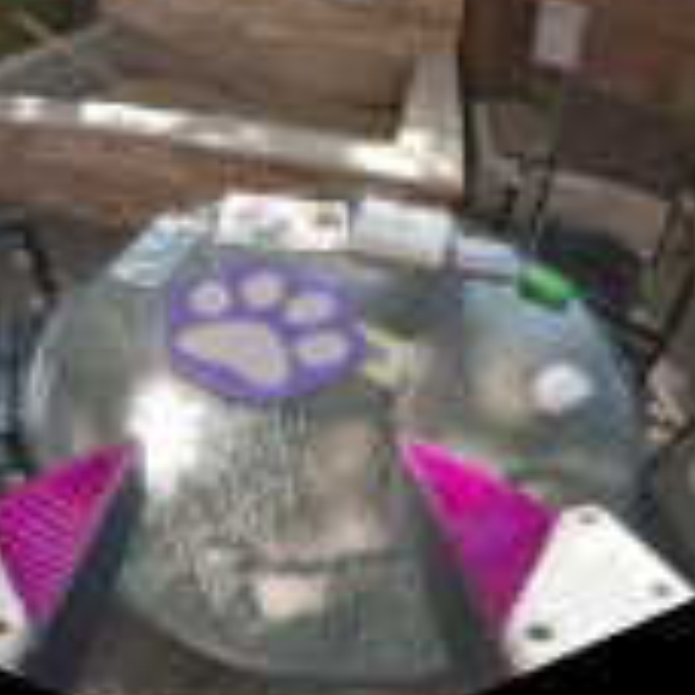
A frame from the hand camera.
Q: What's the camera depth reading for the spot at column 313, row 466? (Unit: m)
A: About 0.54 meters
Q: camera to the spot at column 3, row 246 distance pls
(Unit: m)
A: About 1.85 meters
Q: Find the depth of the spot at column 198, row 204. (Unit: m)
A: About 1.88 meters
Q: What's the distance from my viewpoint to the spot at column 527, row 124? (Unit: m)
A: About 2.67 meters
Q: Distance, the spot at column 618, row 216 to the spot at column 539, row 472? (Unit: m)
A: About 2.33 meters
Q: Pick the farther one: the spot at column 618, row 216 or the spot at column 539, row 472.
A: The spot at column 618, row 216
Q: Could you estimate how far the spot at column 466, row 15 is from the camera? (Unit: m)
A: About 2.74 meters
